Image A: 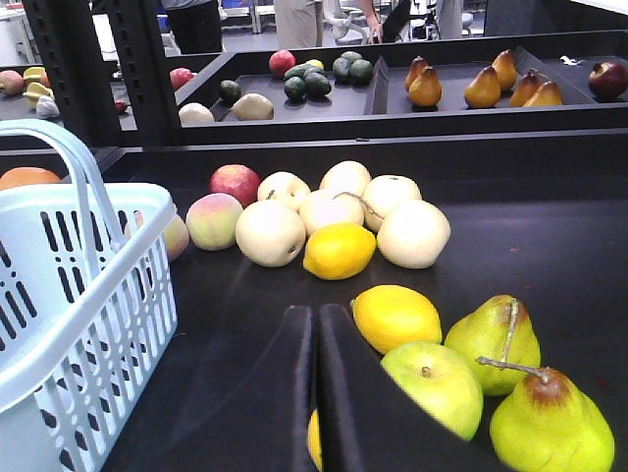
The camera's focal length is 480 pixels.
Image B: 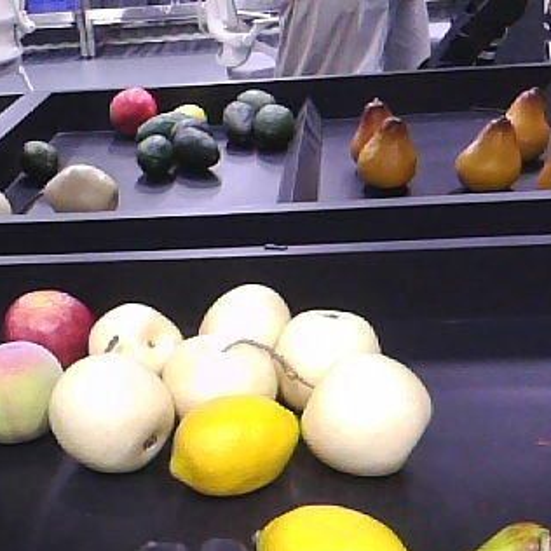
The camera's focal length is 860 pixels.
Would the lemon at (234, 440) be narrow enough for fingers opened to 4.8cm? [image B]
Nope
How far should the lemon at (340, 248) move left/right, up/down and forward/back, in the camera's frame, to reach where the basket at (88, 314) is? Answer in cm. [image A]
17.9cm left; 3.0cm down; 22.7cm back
